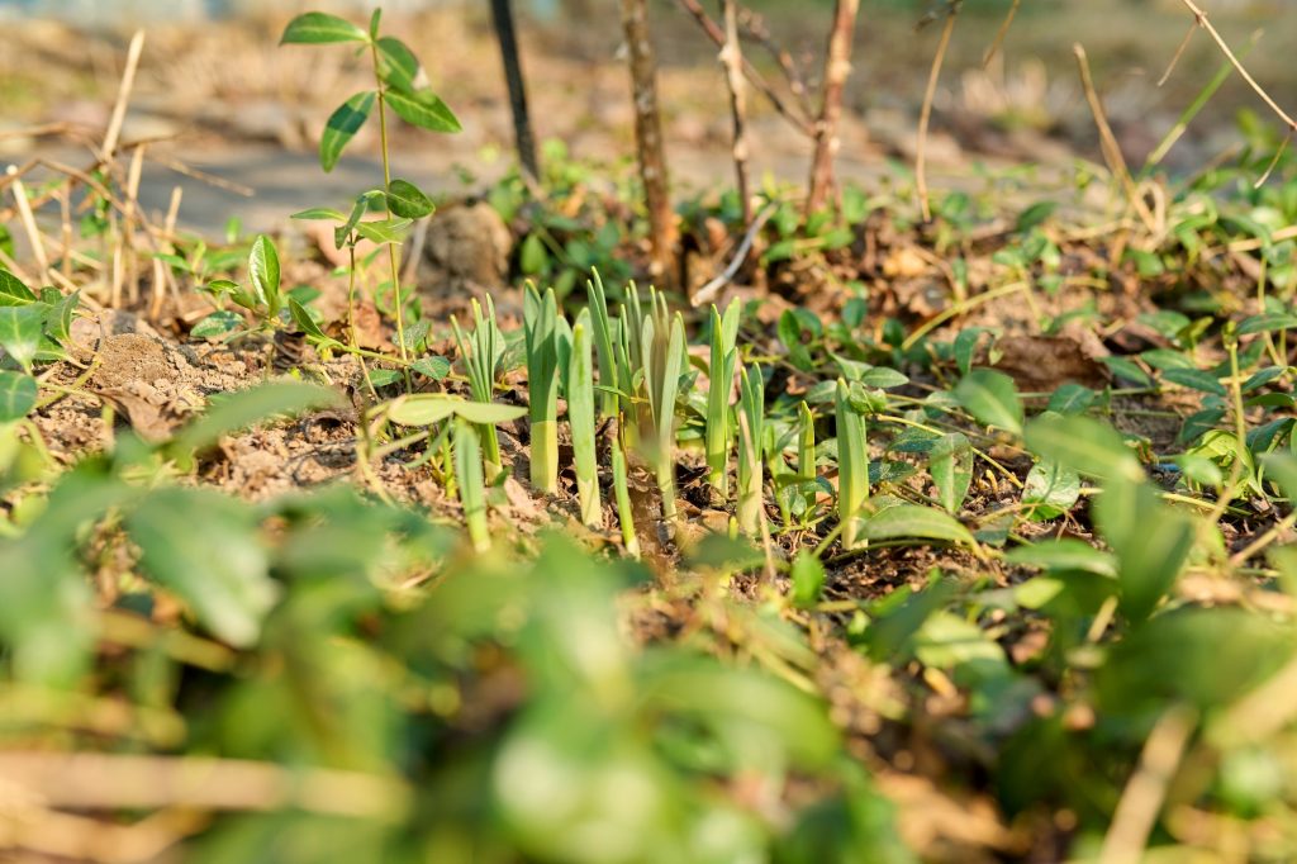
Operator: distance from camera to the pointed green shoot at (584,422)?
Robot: That's 41.3 cm.
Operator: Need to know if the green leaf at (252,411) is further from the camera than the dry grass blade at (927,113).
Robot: No
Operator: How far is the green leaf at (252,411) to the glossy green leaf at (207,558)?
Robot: 5.7 cm or so.
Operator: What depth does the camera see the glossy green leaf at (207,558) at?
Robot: It's roughly 29.1 cm from the lens.
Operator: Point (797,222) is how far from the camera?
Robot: Point (797,222) sits about 68.5 cm away.
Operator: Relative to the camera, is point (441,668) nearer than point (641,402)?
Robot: Yes
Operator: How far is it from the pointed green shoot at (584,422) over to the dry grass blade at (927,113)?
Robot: Around 31.8 cm.
